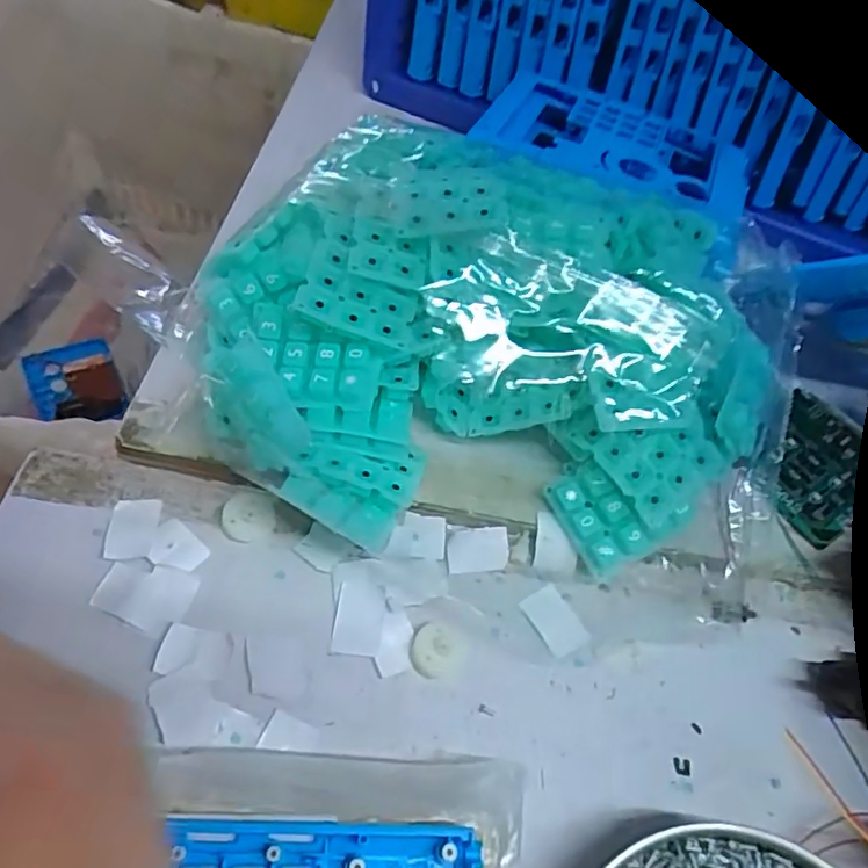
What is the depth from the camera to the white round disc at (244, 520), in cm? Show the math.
Edges: (220, 516), (276, 516)
Physical size across the view: about 2.5 cm
Size in pixels = 276 - 220 = 56 px
Focal length: about 660 px
Depth = focal length * physical size / size in pixels = 660 * 2.5 / 56 = 29.5 cm
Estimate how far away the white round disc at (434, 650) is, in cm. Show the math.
Edges: (409, 650), (467, 650)
Physical size across the view: about 2.4 cm
Size in pixels = 467 - 409 = 58 px
Depth = focal length * physical size / size in pixels = 660 * 2.4 / 58 = 27.3 cm
